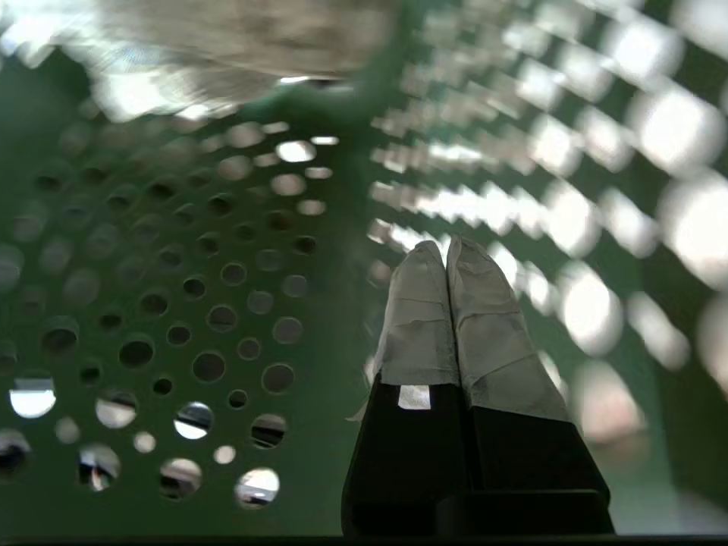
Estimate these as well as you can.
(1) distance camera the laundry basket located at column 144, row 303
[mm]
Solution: Depth: 296 mm.
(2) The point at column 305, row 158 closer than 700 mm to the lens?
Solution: yes
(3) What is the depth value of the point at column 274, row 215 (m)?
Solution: Estimated at 0.335 m.
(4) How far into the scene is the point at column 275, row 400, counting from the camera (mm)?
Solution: The camera is 293 mm from the point at column 275, row 400.
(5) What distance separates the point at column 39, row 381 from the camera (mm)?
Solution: It's 267 mm away.
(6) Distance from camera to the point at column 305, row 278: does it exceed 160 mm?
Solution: yes
